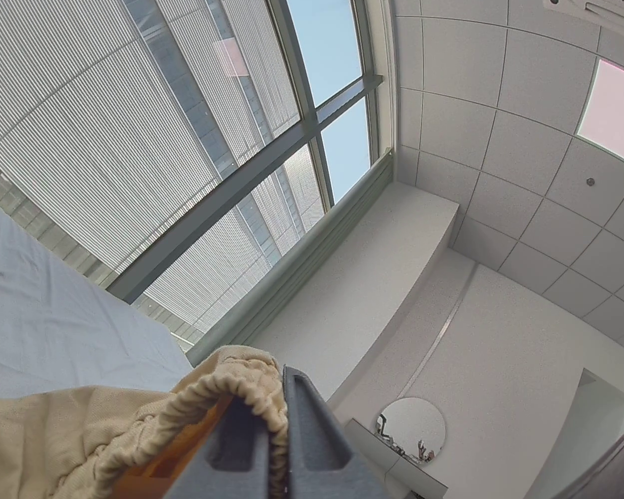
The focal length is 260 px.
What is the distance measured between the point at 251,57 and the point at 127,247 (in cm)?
126.0

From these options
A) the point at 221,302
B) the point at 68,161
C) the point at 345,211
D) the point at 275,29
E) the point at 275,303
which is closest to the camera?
the point at 68,161

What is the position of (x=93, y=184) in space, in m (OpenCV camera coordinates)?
(-0.957, -0.283, 0.868)

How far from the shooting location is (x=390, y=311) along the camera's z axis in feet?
6.79

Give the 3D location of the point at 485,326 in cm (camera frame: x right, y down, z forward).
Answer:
(188.5, 82.2, 251.0)

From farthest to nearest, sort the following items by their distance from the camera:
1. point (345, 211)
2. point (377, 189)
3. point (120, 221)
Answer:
1. point (377, 189)
2. point (345, 211)
3. point (120, 221)

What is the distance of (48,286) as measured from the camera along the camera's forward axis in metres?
0.54

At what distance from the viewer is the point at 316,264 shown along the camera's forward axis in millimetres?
2302

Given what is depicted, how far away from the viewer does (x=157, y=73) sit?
0.87 meters

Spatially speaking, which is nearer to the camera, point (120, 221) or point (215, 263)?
point (120, 221)

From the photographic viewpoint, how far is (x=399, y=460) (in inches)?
67.10

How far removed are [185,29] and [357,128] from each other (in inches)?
70.37

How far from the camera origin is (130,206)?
1065mm

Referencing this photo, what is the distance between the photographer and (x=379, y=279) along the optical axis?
2.25 m

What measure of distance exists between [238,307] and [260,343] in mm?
410

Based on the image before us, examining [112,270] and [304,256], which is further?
[304,256]

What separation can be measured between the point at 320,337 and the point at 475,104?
7.147ft

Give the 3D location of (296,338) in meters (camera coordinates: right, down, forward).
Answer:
(-0.117, 0.714, 2.033)

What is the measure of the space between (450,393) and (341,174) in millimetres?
2362

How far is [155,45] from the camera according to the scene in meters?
0.80

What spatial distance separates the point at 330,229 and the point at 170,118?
1543mm

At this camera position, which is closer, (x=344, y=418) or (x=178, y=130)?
(x=178, y=130)

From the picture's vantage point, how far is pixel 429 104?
1.94 m
